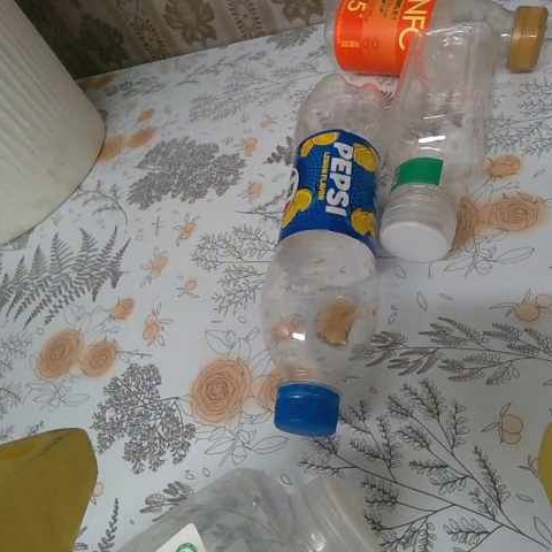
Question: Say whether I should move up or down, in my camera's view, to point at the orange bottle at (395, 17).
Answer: Up.

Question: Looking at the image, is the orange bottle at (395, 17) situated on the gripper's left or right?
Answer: Right.

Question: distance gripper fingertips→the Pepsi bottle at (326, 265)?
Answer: Roughly 13.3 cm.

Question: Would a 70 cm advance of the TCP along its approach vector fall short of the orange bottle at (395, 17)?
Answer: No.

